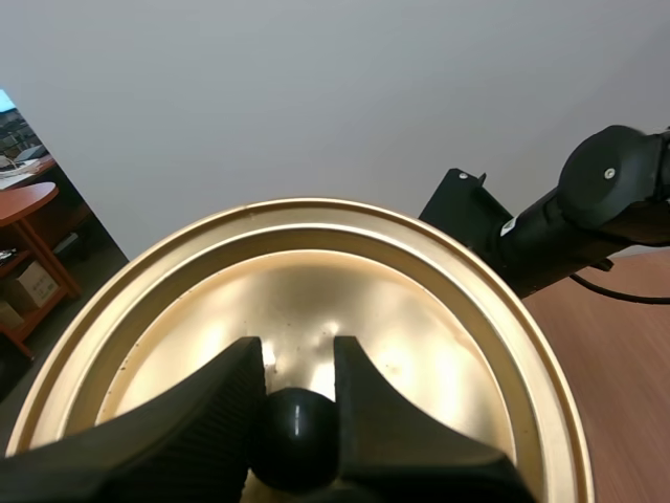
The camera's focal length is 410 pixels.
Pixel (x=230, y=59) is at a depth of 467 mm.
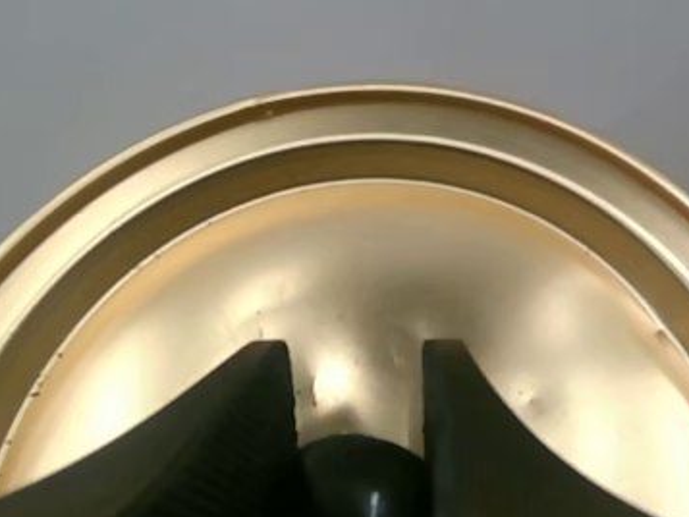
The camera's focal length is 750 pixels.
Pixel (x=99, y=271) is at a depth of 155 mm.
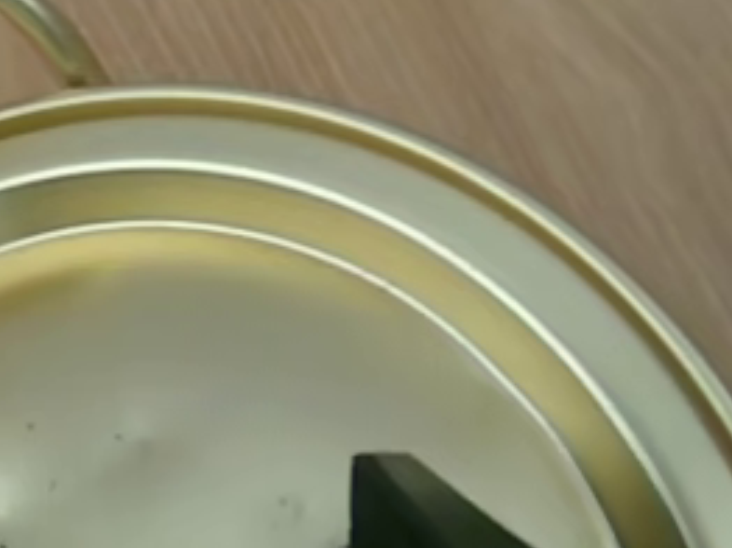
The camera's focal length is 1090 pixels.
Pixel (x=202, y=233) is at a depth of 146 mm.
